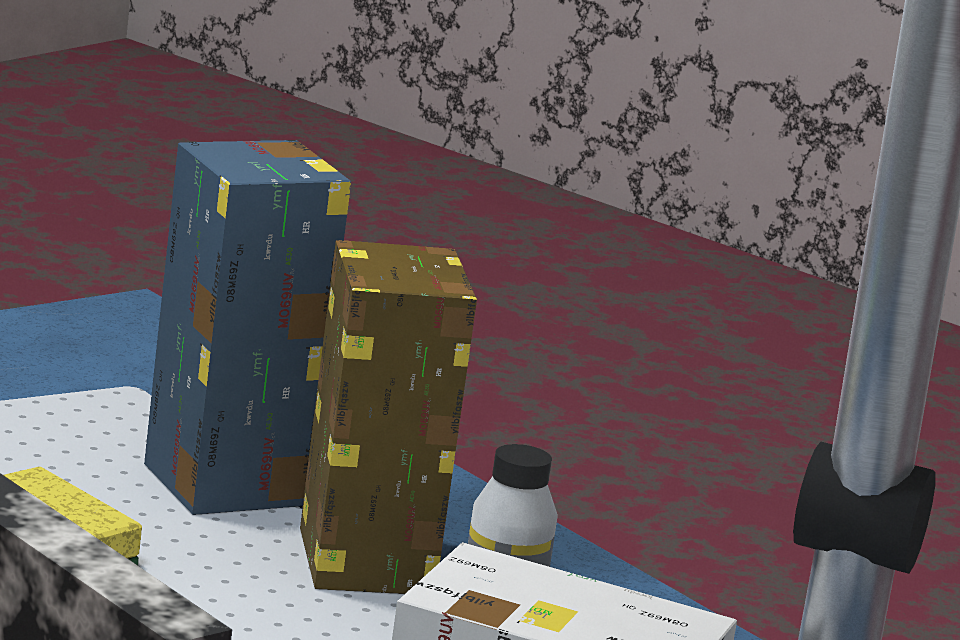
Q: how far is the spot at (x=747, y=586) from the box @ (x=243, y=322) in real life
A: Around 2.27 m
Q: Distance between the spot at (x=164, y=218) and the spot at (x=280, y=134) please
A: Around 0.55 m
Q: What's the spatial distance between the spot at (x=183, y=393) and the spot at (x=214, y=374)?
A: Around 0.04 m
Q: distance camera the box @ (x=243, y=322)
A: Around 1.80 m
